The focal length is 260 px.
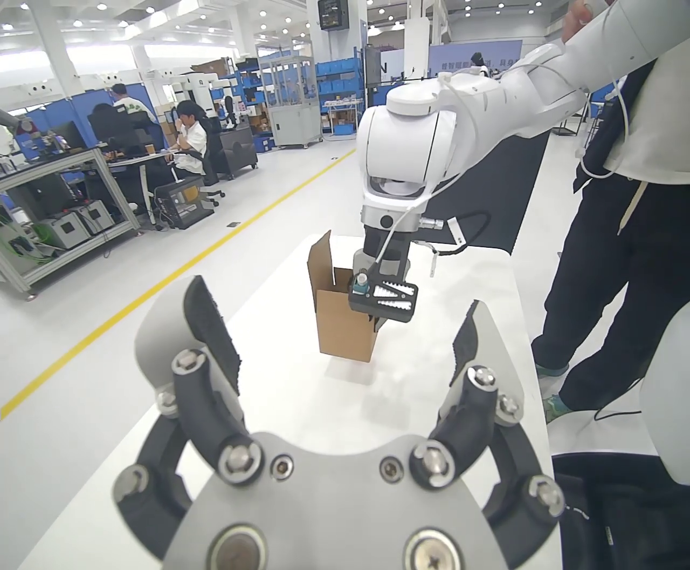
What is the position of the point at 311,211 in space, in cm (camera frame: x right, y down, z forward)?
(-26.1, -80.3, 270.4)

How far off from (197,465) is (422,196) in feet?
1.529

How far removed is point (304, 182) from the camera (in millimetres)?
3523

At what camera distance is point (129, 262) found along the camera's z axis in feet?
7.305

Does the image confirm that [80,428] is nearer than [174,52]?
Yes

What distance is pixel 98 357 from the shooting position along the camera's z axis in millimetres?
1388

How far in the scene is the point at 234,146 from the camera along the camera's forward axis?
3980mm

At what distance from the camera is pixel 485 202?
3.610ft

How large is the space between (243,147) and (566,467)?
494.8cm

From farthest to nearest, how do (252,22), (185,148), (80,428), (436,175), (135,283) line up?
1. (252,22)
2. (185,148)
3. (135,283)
4. (80,428)
5. (436,175)

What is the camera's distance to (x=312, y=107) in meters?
5.546

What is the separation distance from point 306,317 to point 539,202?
2886 mm

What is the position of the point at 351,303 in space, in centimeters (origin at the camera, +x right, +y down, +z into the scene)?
(1.6, 1.6, 26.3)

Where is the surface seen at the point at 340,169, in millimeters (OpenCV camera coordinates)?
(64, -1785, 3857)

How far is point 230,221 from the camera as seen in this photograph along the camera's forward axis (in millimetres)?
2704

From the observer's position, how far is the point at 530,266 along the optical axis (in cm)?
166.7

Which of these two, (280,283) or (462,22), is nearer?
(280,283)

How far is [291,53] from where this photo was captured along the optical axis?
17.080ft

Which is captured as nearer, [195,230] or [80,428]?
[80,428]

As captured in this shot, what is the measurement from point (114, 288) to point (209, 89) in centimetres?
366.8

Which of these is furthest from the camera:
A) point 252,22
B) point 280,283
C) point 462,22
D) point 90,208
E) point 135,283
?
point 252,22

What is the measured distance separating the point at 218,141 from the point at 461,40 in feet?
19.618

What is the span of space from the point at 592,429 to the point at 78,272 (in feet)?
11.188
